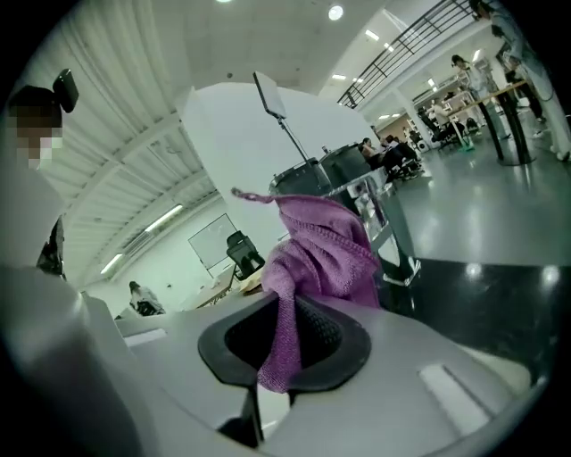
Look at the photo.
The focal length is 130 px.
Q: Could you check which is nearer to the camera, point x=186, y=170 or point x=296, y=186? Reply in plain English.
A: Going with point x=296, y=186.
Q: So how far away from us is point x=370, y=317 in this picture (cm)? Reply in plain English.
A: Roughly 6.1 cm.
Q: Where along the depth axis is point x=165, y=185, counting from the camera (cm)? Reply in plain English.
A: Its depth is about 221.2 cm.
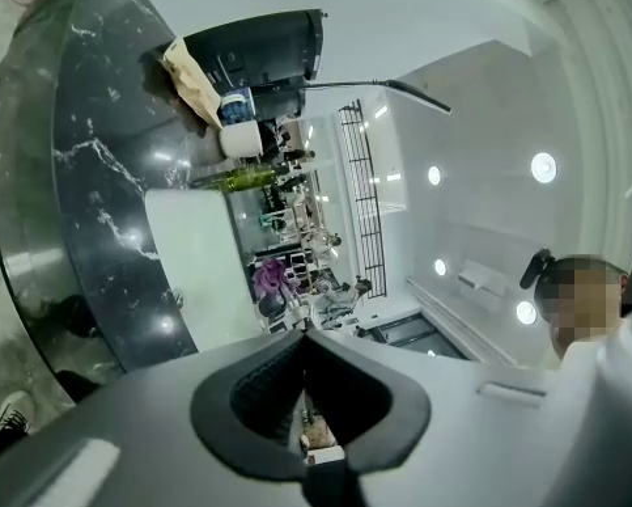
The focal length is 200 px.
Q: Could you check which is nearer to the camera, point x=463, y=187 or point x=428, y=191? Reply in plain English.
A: Going with point x=463, y=187.
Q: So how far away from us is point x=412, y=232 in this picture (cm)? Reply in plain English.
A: Roughly 644.5 cm.
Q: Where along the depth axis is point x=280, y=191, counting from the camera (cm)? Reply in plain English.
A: Its depth is about 448.0 cm.
